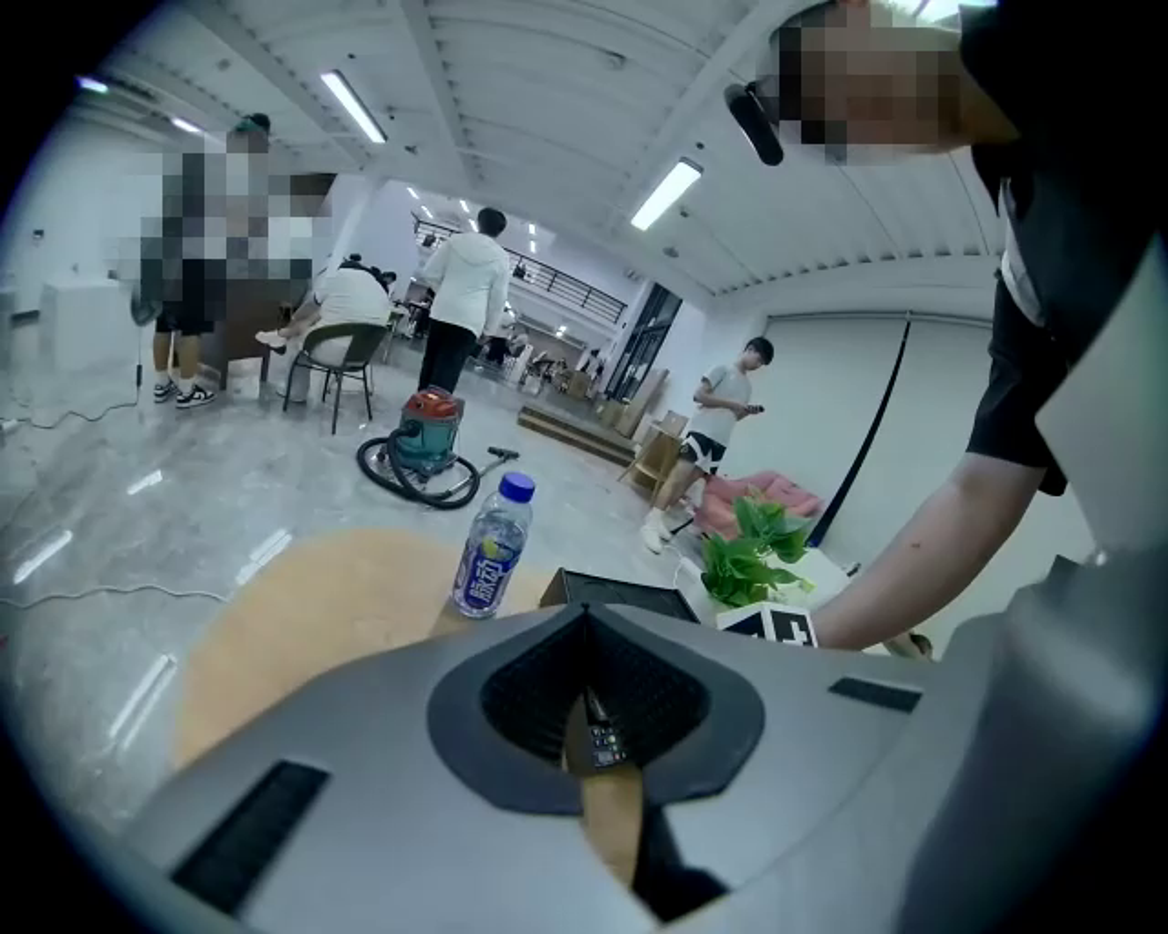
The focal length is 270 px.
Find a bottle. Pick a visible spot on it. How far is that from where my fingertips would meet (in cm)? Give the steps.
Where the fingertips would meet: at (598, 596), depth ≈ 11.0 cm
Bottle: at (497, 540), depth ≈ 29.7 cm
Ahead = object depth - fingertip depth = 29.7 - 11.0 = 18.7 cm
Right of the fingertips ≈ -10.0 cm
Down from the fingertips ≈ 2.6 cm
Straight-line distance = √(ahead² + right² + down²) = √(18.7² + (-10.0)² + 2.6²) = 21.4 cm
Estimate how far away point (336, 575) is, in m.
0.283
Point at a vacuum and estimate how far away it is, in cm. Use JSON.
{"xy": [424, 446], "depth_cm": 133.9}
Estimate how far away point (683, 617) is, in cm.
40.9
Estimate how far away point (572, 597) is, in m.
0.364
